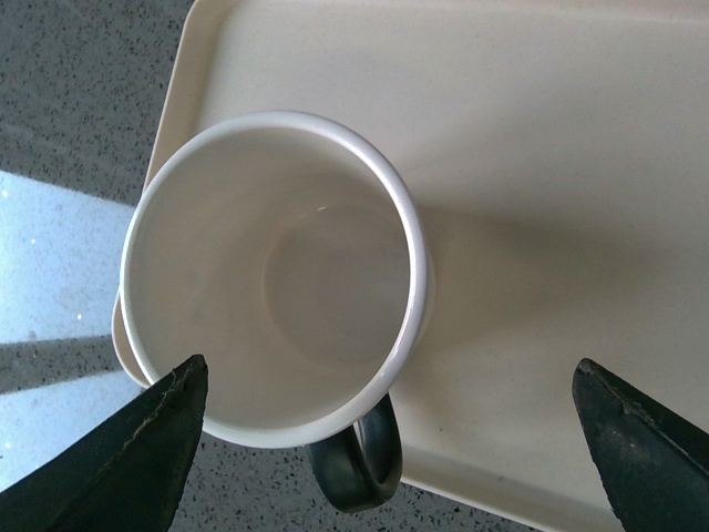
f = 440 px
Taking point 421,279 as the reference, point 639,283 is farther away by 0.064 meters.
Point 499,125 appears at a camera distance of 0.197 meters.
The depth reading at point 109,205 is 0.249 meters.
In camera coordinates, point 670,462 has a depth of 0.073 meters.
